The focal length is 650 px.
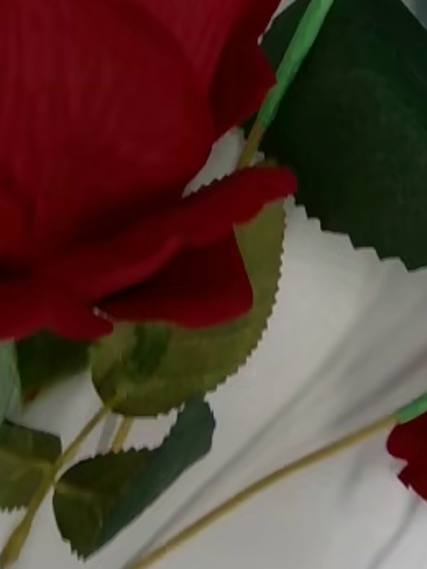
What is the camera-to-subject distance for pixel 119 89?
0.275 feet

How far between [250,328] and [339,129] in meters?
0.053

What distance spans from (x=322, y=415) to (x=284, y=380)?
22mm

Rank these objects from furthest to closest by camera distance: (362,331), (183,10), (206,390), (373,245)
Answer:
(362,331), (206,390), (373,245), (183,10)

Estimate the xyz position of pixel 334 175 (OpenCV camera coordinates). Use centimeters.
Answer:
(2.6, -2.4, 14.4)

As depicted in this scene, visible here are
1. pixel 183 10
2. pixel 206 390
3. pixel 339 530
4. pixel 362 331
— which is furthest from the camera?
pixel 339 530

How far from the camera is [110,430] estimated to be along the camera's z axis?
190 mm

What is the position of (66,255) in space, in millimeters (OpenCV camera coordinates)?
(-22, -4, 94)

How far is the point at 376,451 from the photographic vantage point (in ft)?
0.763

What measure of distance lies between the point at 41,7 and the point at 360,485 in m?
0.205

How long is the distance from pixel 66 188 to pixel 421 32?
0.102 meters

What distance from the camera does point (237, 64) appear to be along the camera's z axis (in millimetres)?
101

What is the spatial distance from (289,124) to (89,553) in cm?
11.0

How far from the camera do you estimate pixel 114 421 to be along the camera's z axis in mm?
189

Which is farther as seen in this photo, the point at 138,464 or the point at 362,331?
the point at 362,331

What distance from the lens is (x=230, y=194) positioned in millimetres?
102

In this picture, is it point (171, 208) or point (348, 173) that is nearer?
point (171, 208)

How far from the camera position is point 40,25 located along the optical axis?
0.079 m

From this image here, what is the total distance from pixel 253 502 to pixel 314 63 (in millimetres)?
145

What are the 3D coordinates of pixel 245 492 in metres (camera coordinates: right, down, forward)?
(0.010, 0.070, 0.219)

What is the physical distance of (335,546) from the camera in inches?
9.67

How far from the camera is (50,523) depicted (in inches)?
7.70
